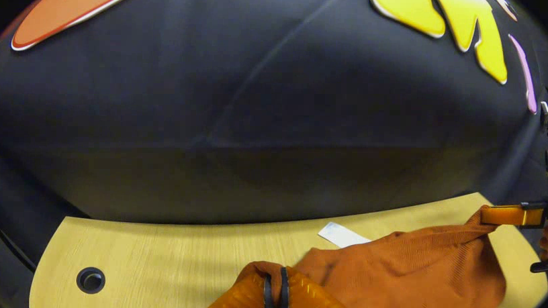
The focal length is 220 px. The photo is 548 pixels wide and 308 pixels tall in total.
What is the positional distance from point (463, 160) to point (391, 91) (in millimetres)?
299

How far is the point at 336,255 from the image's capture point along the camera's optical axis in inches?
11.12

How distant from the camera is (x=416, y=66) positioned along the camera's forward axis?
19.6 cm

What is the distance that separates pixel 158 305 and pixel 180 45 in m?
0.348

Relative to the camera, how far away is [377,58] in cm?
19.7

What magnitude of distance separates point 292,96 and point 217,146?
100 millimetres

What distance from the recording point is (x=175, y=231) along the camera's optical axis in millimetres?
315

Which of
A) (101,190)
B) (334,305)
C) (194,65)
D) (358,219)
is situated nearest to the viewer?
(334,305)

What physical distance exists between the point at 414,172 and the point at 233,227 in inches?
13.07

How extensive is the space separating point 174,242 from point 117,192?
13.2 centimetres

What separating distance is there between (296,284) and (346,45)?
0.241m

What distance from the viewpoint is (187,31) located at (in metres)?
0.163

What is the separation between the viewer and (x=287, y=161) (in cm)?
25.9

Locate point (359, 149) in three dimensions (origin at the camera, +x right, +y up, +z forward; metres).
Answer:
(0.111, 0.009, 0.264)

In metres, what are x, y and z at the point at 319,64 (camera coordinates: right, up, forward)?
(0.045, 0.105, 0.198)

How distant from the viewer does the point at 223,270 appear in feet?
0.849

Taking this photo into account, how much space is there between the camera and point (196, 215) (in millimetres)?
299

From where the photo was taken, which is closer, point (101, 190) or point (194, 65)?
point (194, 65)

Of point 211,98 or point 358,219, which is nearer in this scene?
point 211,98

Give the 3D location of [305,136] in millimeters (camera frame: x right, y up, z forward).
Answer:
(36, 23, 243)

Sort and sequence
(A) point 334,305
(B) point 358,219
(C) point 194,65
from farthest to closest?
(B) point 358,219 > (C) point 194,65 > (A) point 334,305

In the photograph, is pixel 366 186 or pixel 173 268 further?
pixel 366 186

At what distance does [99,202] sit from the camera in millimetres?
250
